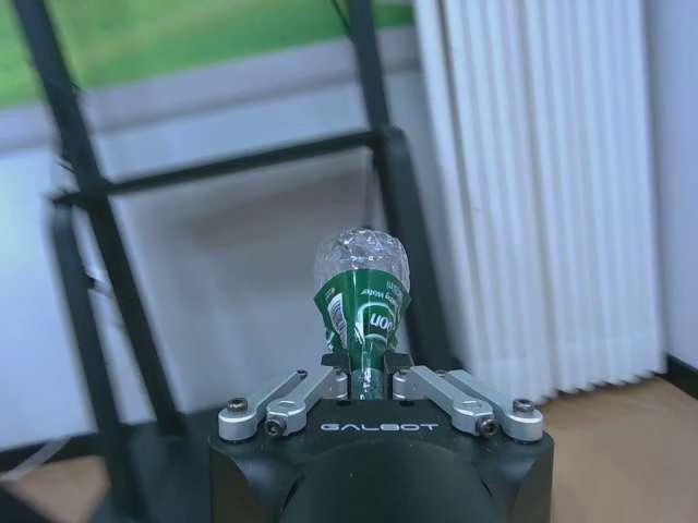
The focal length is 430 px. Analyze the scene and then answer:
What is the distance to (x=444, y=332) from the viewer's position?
652 mm

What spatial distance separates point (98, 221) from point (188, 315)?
0.936 ft

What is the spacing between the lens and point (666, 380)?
0.861 meters

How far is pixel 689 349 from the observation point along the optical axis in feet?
2.607

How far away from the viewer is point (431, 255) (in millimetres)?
650

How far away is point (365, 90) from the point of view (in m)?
0.741

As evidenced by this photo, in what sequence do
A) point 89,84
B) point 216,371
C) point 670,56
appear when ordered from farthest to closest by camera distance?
point 216,371
point 89,84
point 670,56

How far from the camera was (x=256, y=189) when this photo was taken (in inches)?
34.68

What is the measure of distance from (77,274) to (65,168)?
218 mm

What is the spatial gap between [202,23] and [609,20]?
0.716m

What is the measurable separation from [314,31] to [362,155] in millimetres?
252

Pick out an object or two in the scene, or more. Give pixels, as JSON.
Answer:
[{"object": "small clear bottle", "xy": [360, 298]}]

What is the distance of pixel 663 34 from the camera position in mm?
702

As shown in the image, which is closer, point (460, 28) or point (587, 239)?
point (460, 28)

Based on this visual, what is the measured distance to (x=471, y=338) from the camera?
816 mm

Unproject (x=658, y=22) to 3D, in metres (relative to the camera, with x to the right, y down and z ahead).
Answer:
(0.524, -0.405, 0.705)

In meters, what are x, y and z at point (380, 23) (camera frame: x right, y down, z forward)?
(0.071, -0.467, 0.819)

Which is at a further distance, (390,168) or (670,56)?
(670,56)
